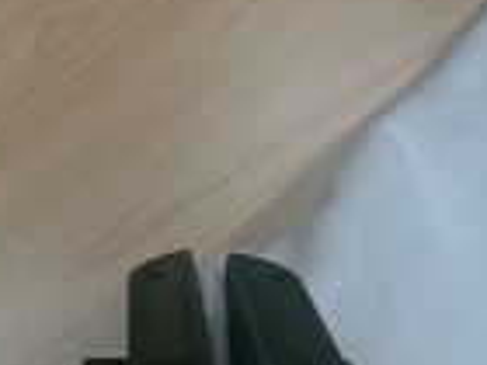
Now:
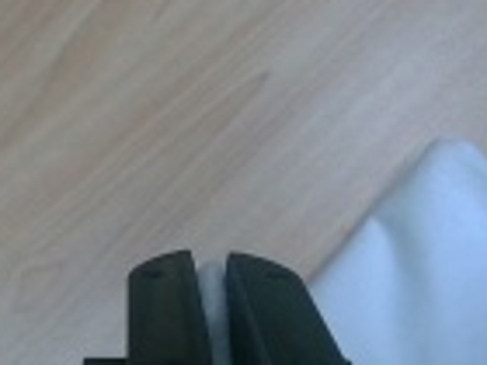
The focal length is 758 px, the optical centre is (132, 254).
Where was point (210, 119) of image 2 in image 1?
out of view
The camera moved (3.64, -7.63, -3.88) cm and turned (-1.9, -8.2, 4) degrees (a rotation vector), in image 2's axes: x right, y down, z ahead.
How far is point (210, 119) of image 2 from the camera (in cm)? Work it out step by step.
In image 1: out of view, so can't triangulate
Estimated depth ≈ 24.9 cm
